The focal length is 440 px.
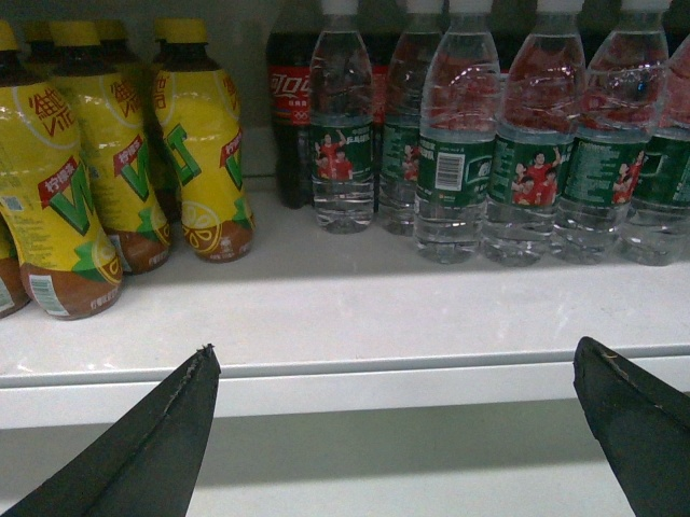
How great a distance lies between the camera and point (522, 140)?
34.7 centimetres

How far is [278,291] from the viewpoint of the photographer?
375 millimetres

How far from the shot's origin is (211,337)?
32.2cm

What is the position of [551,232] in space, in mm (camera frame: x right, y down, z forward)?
(179, -36, 397)

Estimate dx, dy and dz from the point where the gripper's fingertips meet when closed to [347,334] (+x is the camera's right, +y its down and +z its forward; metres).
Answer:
(-0.015, 0.025, 0.225)

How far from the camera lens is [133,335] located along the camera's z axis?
0.322 metres

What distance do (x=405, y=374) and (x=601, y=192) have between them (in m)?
0.233

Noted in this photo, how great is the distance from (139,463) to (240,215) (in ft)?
1.148

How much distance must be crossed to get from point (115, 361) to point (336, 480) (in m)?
0.295

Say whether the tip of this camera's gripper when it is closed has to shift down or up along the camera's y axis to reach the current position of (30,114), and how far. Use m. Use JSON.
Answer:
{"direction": "up", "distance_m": 0.120}

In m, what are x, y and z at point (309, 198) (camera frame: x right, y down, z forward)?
(-0.055, -0.087, 0.517)

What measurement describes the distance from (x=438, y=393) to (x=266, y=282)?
17.6 centimetres

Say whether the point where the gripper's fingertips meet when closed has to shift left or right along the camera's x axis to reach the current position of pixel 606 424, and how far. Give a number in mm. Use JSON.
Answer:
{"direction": "right", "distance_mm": 43}

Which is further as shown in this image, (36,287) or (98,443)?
(36,287)

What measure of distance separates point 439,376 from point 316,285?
13.7cm

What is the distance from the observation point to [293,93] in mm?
443

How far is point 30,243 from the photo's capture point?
11.84 inches

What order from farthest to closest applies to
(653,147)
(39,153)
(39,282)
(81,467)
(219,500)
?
(219,500)
(653,147)
(39,282)
(39,153)
(81,467)

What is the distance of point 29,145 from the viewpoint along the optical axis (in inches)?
10.57

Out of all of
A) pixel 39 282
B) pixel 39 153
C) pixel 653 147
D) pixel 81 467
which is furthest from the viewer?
pixel 653 147

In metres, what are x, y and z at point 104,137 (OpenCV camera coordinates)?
(-0.193, -0.103, 0.328)

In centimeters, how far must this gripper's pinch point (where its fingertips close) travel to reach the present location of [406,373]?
20.4

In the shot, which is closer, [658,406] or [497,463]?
[658,406]

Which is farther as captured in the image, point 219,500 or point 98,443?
point 219,500

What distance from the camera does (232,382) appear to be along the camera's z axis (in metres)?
0.290

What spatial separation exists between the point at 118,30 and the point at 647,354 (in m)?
0.524

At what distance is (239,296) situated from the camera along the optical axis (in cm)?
36.6
